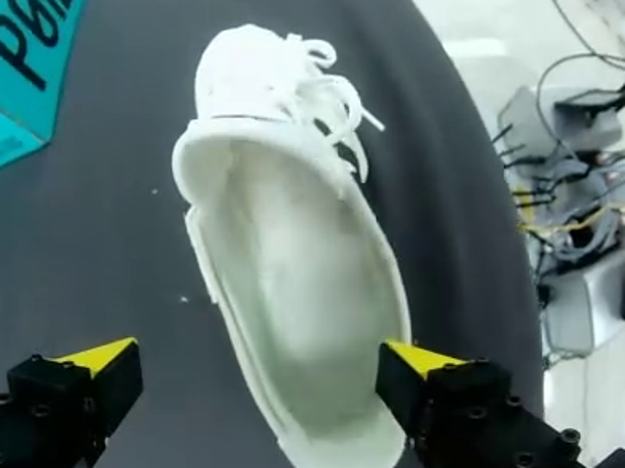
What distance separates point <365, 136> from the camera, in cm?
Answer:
25.2 centimeters from the camera.
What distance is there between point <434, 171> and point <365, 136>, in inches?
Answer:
I get 2.4 inches.
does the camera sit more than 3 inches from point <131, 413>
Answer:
yep
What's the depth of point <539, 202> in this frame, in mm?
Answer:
It's 874 millimeters away.
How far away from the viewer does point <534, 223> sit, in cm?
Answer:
86.2 centimeters or so.
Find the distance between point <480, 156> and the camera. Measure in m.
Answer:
0.250 meters, roughly.
